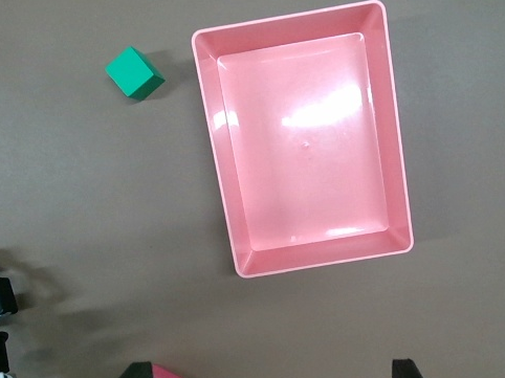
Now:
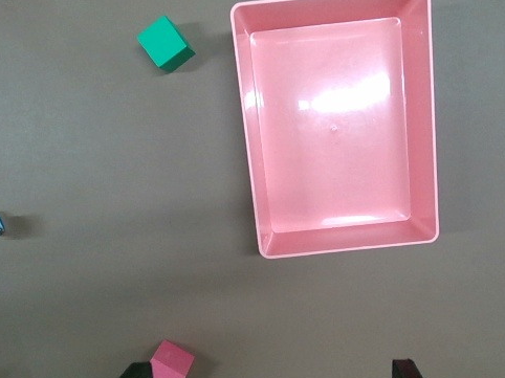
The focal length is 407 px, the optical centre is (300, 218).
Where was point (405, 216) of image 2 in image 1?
[384, 226]
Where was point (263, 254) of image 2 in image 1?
[240, 274]
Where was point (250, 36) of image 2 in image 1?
[217, 60]
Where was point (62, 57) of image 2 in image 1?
[35, 92]
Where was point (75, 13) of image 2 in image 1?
[46, 48]
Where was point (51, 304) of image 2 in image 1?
[38, 335]
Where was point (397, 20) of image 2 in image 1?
[360, 35]
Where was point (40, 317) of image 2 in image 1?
[28, 349]
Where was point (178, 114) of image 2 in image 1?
[152, 140]
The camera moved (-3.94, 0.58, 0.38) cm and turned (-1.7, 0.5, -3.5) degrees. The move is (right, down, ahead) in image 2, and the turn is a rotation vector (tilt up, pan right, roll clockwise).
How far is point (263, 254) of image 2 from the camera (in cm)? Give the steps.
Same point in image 1: (240, 274)
Lens distortion: small
Without the rotation = (240, 274) rotated by (1.7, -0.5, 3.5) degrees = (234, 258)
Parallax in x = 234 − 263 = -29 px
Pixels from centre = 234 − 300 = -66 px
Depth = (focal length × move right − pixels from centre × move ahead) ÷ parallax = (407 × (-3.94) − (-66) × 0.38) ÷ (-29) = (-1603.58 − (-25.08)) ÷ (-29) = -1578.5 ÷ (-29) = 54.4 cm
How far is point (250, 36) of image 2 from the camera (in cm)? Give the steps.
Same point in image 1: (217, 60)
Lens distortion: small
Without the rotation = (217, 60) rotated by (1.7, -0.5, 3.5) degrees = (223, 41)
Parallax in x = 223 − 250 = -27 px
Pixels from centre = 223 − 300 = -77 px
Depth = (focal length × move right − pixels from centre × move ahead) ÷ parallax = (407 × (-3.94) − (-77) × 0.38) ÷ (-27) = (-1603.58 − (-29.26)) ÷ (-27) = -1574.32 ÷ (-27) = 58.3 cm
